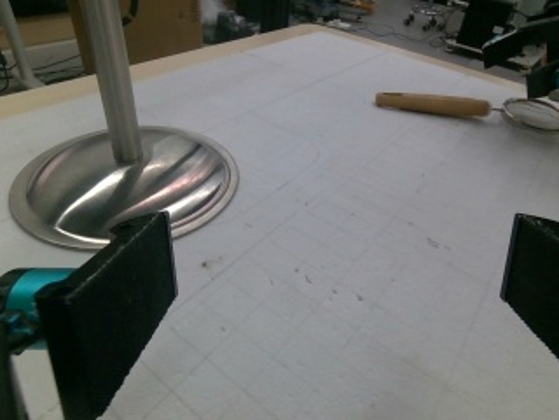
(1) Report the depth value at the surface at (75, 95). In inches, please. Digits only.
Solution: 15.0
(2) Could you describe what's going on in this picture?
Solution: Two dark gripper fingers reach in over a white table. A shiny round metal base with an upright pole stands on the left, and a wooden-handled strainer lies at the upper right. Behind the table there is a cluttered floor with cables and a cardboard box.
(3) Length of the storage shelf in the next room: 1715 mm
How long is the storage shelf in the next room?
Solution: The storage shelf in the next room is 1715 mm long.
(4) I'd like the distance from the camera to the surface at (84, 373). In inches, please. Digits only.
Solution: 2.5
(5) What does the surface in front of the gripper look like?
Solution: It is a white tabletop with faint lines and a few dark scuff marks.
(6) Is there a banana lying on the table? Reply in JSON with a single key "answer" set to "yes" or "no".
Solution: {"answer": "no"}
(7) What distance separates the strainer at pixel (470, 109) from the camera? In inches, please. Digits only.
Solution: 15.9
